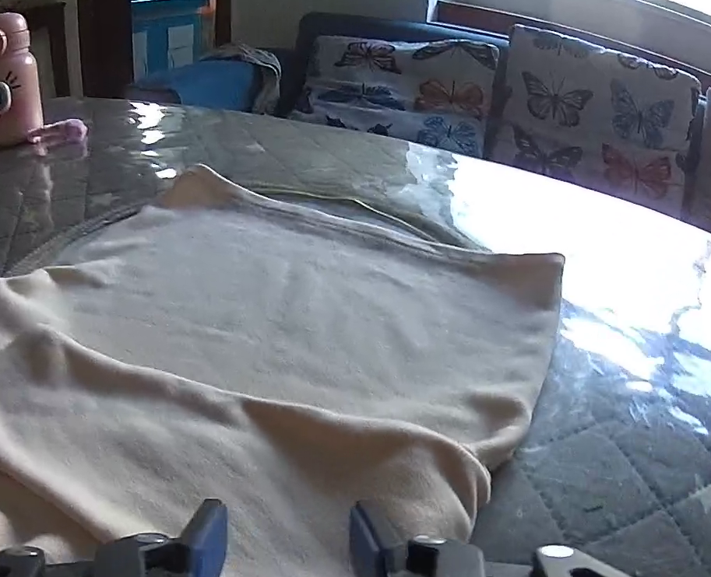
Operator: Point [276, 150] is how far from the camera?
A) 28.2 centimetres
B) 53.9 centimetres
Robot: B
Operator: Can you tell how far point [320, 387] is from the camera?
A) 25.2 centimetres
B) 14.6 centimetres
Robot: A
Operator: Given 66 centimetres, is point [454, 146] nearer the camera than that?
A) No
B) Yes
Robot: A
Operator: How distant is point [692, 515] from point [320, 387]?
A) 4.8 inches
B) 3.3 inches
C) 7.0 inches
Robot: C
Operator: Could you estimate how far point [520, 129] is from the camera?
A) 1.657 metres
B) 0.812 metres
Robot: A
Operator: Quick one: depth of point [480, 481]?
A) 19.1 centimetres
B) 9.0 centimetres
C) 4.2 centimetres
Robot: A
